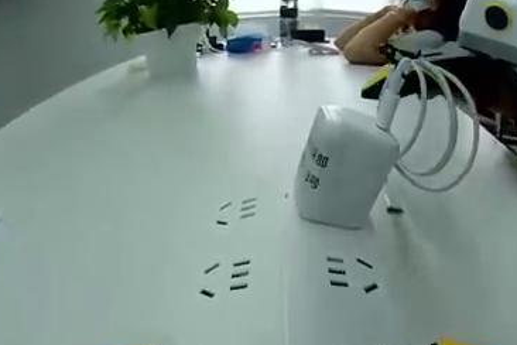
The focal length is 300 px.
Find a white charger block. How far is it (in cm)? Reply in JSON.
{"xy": [349, 157], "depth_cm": 13.0}
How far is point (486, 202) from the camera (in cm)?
20.9
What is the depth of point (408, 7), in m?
0.70
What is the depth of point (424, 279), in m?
0.15
